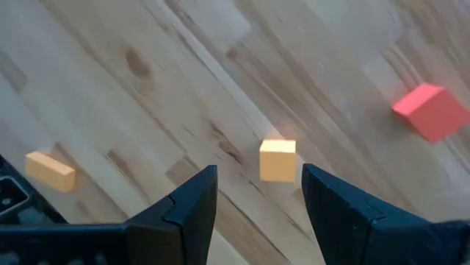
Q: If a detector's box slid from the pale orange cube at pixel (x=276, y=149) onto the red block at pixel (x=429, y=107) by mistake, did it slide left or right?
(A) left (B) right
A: (B)
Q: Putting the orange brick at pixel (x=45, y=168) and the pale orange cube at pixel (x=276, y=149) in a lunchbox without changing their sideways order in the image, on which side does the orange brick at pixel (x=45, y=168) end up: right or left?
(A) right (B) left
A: (B)
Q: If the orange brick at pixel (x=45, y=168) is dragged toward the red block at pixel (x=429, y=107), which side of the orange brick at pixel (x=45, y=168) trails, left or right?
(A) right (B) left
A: (B)
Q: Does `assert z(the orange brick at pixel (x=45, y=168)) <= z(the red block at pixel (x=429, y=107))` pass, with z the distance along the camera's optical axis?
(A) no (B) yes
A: (A)
